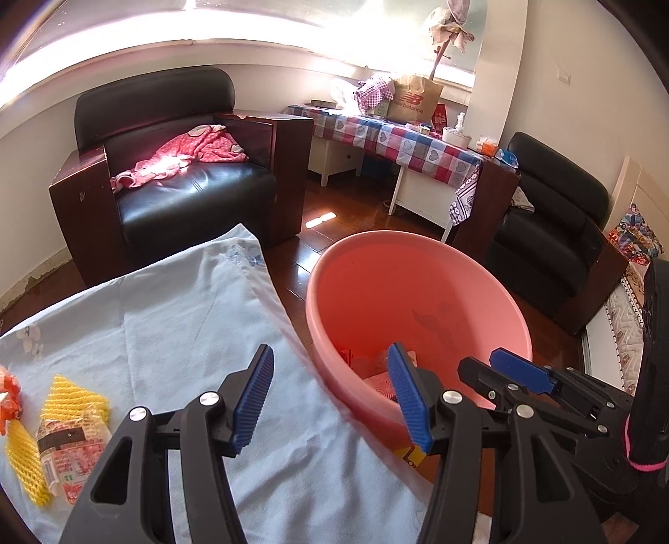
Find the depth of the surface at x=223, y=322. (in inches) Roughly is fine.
8
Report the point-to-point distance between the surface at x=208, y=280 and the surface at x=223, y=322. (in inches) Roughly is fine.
2
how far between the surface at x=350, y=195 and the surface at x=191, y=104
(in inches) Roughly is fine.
44
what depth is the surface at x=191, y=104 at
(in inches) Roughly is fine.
33
